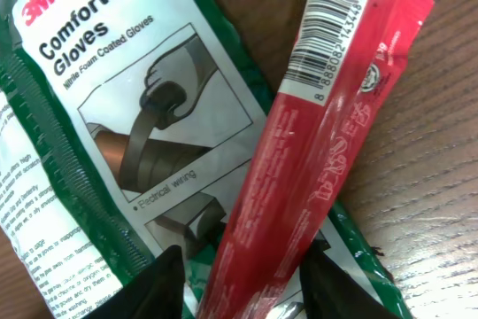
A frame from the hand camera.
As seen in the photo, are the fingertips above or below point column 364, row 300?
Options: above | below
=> above
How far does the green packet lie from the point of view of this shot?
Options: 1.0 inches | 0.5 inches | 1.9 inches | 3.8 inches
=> 3.8 inches
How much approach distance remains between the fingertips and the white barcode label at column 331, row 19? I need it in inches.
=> 0.3 inches.
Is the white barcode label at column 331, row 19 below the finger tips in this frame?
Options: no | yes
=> no
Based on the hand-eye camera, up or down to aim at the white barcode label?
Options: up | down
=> up
